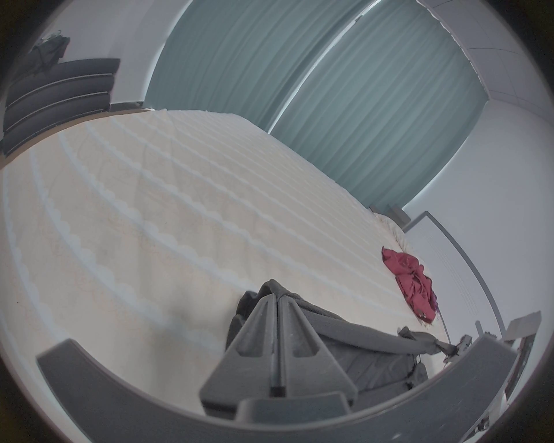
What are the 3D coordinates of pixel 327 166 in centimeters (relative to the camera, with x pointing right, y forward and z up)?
(50.5, 138.8, 55.3)

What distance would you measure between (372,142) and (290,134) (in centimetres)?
83.3

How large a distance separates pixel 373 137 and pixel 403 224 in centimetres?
92.3

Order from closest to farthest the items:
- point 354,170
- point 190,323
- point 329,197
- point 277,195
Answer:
point 190,323 → point 277,195 → point 329,197 → point 354,170

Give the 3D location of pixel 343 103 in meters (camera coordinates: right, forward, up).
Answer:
(0.624, 1.084, 1.096)

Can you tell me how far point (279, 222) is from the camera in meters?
0.311

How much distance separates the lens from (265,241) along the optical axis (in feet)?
0.819

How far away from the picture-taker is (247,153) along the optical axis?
47.7 cm

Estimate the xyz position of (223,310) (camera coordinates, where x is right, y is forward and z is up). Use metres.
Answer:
(-0.057, 0.141, -0.095)

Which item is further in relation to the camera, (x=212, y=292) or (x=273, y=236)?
(x=273, y=236)

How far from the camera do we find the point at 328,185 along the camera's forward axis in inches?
33.79

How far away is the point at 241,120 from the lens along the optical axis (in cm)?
86.3

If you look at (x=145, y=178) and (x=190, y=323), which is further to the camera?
(x=145, y=178)

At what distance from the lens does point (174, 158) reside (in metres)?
0.256

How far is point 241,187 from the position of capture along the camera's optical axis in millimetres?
320

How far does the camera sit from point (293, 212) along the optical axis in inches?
14.70

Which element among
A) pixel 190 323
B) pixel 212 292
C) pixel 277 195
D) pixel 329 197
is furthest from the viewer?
pixel 329 197

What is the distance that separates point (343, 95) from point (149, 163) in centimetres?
159.8

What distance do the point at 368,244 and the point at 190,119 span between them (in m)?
0.853

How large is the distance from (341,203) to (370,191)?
3.312 ft

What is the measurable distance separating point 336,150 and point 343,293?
4.600 ft

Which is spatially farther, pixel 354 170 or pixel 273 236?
pixel 354 170

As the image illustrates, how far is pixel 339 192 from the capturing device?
901mm
